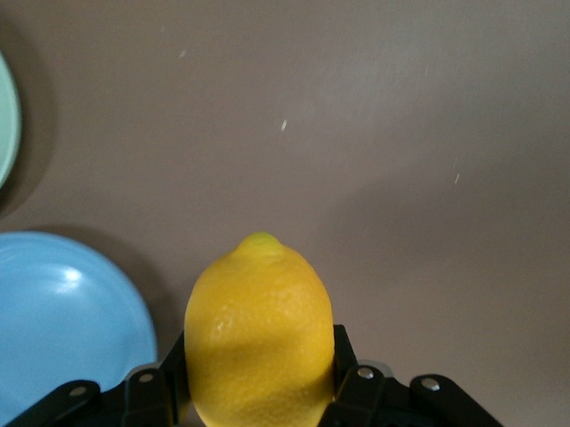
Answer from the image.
estimated depth of the spot at pixel (283,358): 11.6 centimeters
estimated depth of the spot at pixel (406,254): 30.3 centimeters
estimated depth of the blue plate at pixel (61,310): 28.3 centimeters
estimated depth of the spot at pixel (544,123): 30.0 centimeters
estimated depth of the spot at pixel (407,396): 10.8 centimeters
estimated depth of the spot at pixel (370,76): 29.0 centimeters
